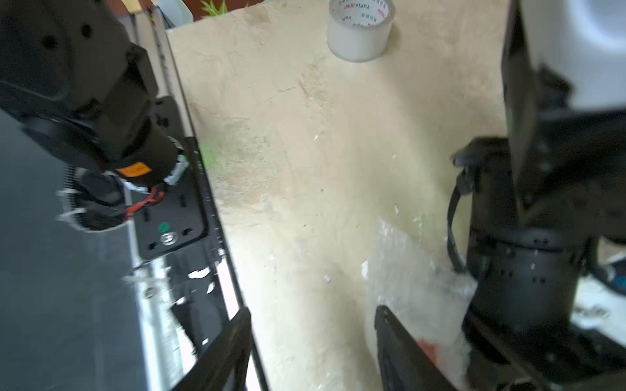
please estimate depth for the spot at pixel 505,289 5.6 inches or so.
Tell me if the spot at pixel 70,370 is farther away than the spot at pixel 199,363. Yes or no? yes
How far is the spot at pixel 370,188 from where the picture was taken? Estimated at 10.4 inches.
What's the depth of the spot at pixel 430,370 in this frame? 2.5 inches.
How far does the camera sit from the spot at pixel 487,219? 5.6 inches.
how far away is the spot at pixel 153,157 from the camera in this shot Close to 8.4 inches.
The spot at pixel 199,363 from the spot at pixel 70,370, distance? Approximately 9.5 inches.
